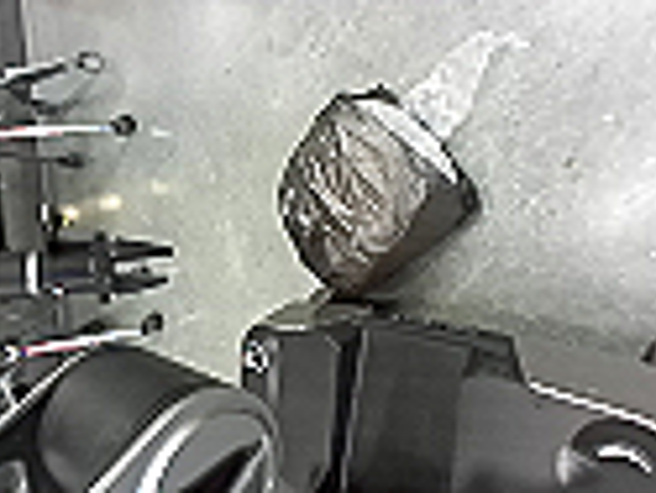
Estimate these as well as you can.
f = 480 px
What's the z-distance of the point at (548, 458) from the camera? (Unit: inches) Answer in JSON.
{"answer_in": 18.6}

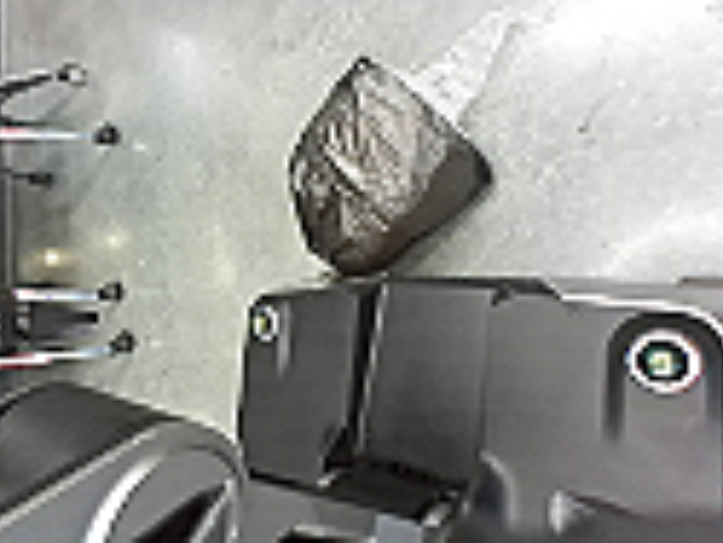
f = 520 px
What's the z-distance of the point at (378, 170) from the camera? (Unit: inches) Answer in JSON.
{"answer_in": 32.1}

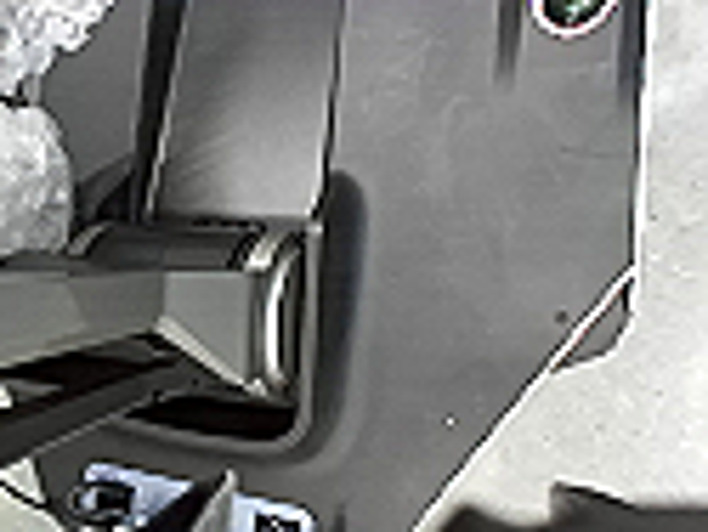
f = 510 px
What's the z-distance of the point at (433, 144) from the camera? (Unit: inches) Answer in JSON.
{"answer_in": 15.5}

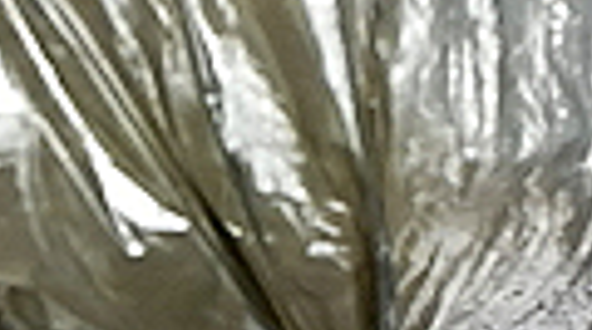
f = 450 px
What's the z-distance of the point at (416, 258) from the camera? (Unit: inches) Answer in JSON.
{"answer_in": 4.9}

